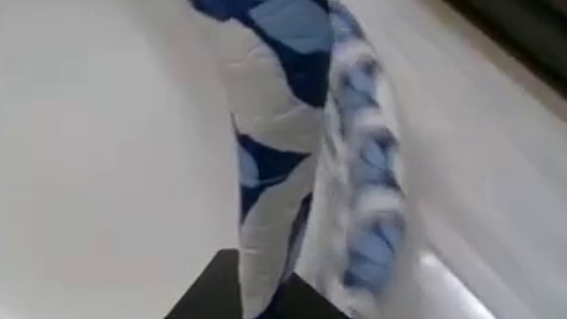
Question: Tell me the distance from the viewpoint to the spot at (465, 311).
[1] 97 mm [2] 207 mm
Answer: [2] 207 mm

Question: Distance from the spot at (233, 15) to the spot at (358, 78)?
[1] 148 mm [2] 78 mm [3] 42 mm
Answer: [1] 148 mm

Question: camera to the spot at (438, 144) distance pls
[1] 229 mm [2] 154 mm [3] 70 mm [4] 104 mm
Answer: [1] 229 mm

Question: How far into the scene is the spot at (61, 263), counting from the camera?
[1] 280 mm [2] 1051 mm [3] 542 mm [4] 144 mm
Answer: [4] 144 mm

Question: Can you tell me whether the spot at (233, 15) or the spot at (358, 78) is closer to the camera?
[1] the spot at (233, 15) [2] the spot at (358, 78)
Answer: [1] the spot at (233, 15)

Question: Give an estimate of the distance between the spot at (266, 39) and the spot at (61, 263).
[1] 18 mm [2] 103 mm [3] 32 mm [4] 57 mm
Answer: [2] 103 mm

